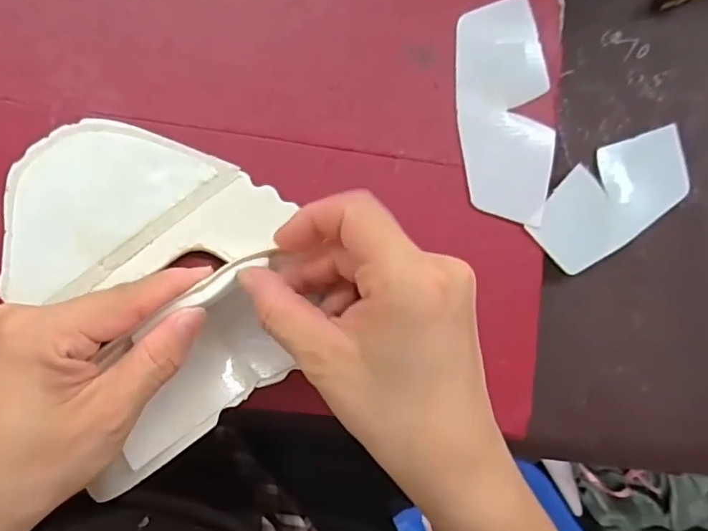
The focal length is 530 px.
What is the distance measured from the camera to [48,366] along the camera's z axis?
0.574 feet

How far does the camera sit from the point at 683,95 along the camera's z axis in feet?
1.28

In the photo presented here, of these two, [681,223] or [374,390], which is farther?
[681,223]

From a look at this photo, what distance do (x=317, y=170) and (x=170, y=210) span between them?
0.275 ft

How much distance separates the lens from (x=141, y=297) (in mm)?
202

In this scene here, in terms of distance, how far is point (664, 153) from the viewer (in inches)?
15.07

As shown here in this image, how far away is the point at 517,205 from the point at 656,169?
111 mm

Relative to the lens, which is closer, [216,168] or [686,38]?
[216,168]

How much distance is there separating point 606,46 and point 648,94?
1.67 inches

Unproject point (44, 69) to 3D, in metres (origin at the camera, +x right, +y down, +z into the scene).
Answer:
(-0.162, -0.103, 0.256)

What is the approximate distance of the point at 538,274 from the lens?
33.6cm

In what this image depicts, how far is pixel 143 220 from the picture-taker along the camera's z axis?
265mm

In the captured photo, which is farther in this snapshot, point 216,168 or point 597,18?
point 597,18

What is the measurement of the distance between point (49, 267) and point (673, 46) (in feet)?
1.37

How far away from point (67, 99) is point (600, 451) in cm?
38.1

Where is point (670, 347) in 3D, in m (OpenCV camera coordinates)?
(0.199, 0.054, 0.376)

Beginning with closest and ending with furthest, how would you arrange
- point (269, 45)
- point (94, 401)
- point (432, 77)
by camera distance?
point (94, 401), point (269, 45), point (432, 77)

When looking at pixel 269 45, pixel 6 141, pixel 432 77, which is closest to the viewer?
pixel 6 141

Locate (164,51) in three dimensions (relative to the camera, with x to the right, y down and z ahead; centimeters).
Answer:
(-10.4, -11.7, 27.8)

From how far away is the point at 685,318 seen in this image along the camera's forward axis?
38.0cm

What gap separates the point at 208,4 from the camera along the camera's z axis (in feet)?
0.94

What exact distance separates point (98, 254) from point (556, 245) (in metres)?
0.26

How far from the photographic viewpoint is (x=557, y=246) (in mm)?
339
